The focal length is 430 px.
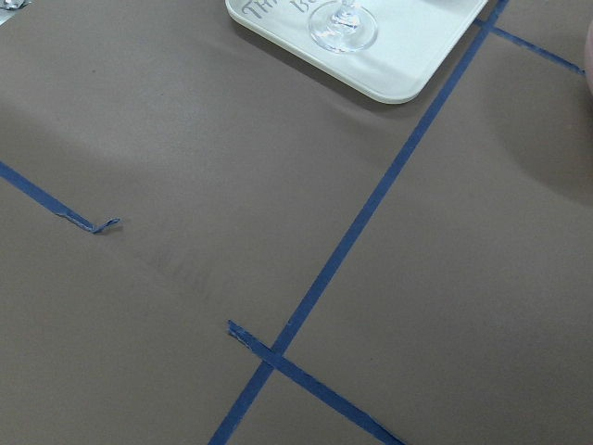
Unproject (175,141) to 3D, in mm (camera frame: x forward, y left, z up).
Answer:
(376, 106, 73)

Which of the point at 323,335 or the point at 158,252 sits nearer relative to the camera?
the point at 323,335

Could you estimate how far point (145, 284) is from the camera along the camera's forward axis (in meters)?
0.32

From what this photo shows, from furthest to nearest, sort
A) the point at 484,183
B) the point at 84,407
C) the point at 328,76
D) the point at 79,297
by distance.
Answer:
the point at 328,76 > the point at 484,183 > the point at 79,297 > the point at 84,407

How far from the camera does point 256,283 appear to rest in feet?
1.07

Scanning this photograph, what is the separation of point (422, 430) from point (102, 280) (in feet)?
0.83

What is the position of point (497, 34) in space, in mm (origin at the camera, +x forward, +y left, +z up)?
(448, -209, 198)

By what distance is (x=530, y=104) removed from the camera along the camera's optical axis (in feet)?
1.35

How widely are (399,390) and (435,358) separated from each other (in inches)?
1.41

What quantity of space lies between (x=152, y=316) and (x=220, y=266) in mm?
61

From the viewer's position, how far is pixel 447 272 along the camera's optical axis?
33.7 centimetres

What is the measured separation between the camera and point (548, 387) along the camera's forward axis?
30.5 cm

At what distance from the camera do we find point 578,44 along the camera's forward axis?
44.7cm

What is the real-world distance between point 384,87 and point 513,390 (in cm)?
27.8

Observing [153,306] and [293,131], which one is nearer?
[153,306]

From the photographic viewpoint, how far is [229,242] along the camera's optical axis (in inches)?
13.38

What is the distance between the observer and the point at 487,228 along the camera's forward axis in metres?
0.35

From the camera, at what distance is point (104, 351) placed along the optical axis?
0.30 meters

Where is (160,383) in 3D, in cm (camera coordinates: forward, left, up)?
(29.5, 9.3, -10.9)

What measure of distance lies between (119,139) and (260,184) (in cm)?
13.0

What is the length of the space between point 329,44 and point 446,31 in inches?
4.89

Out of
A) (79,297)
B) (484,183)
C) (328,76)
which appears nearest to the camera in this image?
(79,297)

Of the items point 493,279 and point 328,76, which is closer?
point 493,279
